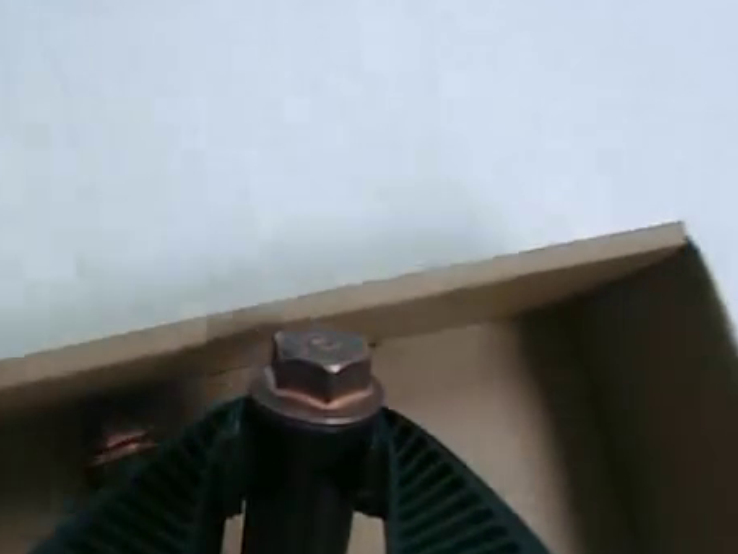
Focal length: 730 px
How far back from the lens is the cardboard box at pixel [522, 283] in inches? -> 5.7 inches
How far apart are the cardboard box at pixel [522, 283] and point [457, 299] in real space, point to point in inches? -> 0.5 inches
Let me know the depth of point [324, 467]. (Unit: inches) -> 4.6 inches
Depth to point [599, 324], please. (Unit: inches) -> 7.0 inches
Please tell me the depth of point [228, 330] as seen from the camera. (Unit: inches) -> 4.9 inches
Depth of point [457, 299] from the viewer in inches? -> 5.6 inches
